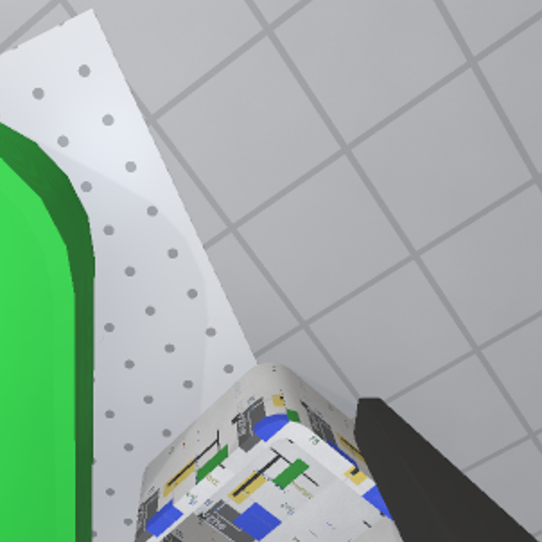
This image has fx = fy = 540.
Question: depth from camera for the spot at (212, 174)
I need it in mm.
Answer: Around 192 mm.

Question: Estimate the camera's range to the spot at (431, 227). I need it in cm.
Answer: Depth: 20.9 cm.

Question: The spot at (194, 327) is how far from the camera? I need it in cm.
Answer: 21.1 cm, roughly.

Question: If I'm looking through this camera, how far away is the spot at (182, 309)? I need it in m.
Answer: Estimated at 0.208 m.

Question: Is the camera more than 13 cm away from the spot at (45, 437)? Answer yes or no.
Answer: yes

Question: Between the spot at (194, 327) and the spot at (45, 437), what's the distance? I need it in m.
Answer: I'd say 0.079 m.

